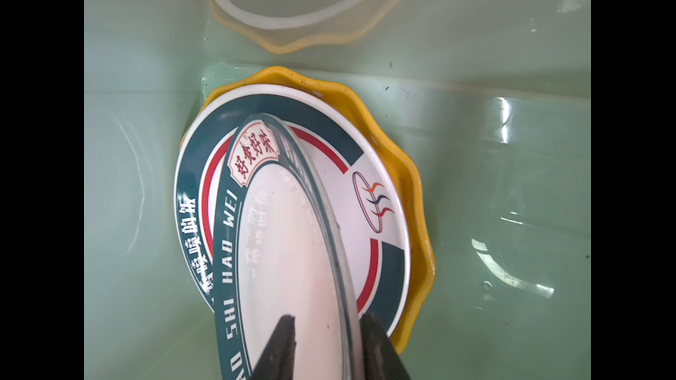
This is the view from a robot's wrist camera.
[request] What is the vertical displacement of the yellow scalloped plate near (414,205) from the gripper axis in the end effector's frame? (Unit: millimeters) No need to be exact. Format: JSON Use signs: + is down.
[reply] {"down_mm": -5}
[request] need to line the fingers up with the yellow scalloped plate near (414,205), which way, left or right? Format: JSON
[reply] {"result": "right"}
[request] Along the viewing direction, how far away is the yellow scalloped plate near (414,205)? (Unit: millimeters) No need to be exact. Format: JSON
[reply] {"result_mm": 147}
